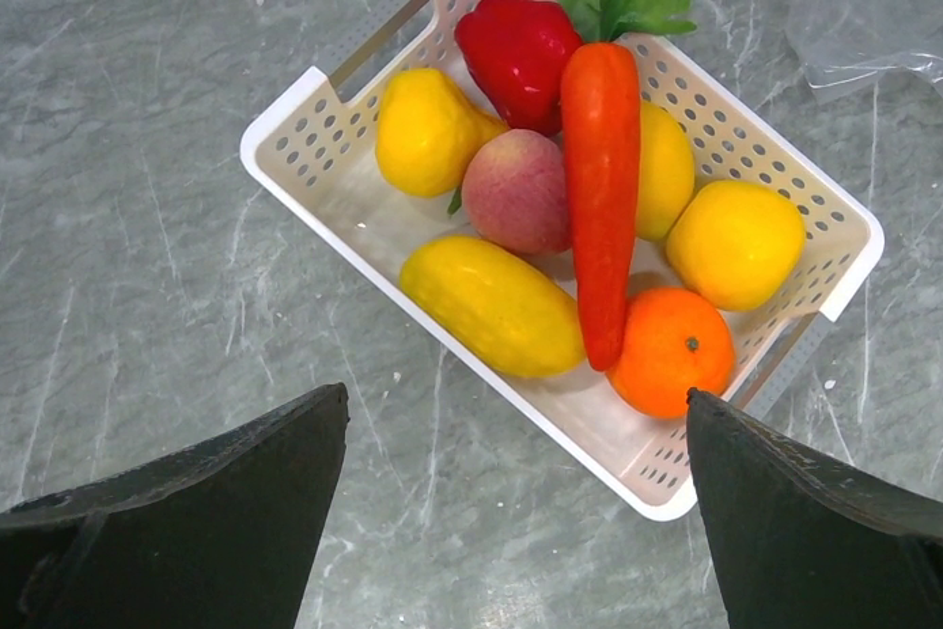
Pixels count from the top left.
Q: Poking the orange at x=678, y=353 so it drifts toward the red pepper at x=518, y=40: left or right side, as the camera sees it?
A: right
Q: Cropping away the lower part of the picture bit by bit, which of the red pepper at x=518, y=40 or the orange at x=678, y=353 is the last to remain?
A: the red pepper
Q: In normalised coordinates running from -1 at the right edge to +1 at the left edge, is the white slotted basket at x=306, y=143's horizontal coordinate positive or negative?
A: positive
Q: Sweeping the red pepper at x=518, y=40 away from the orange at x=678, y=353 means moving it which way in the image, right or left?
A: left
